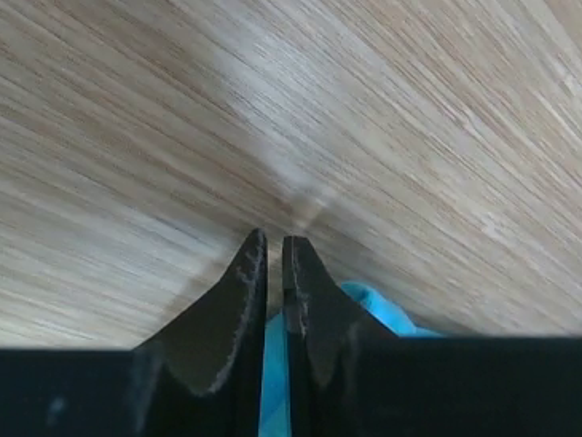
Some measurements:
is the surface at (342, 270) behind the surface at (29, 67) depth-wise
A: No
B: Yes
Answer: B
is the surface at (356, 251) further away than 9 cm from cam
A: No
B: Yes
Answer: B
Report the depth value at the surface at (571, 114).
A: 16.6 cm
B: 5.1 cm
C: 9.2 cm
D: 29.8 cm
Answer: A
